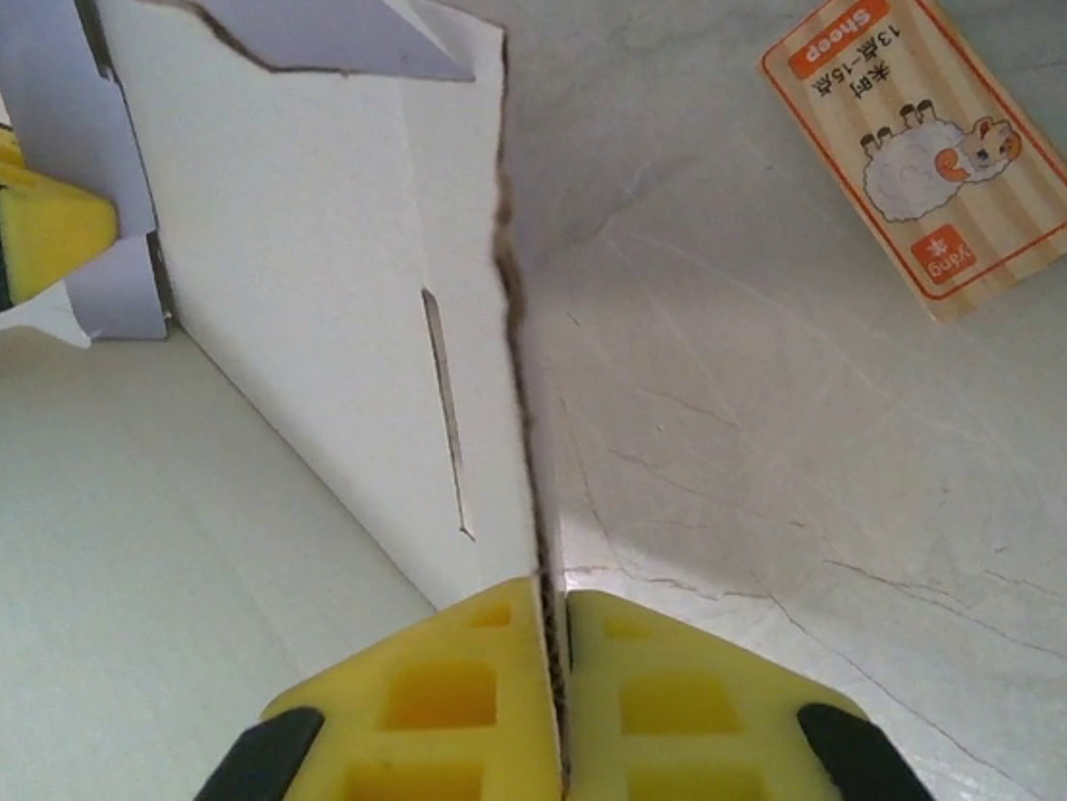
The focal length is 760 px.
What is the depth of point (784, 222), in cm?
15.5
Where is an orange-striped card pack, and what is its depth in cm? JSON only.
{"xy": [967, 195], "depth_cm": 12.4}
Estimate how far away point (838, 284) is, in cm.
14.9
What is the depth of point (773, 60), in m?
0.141
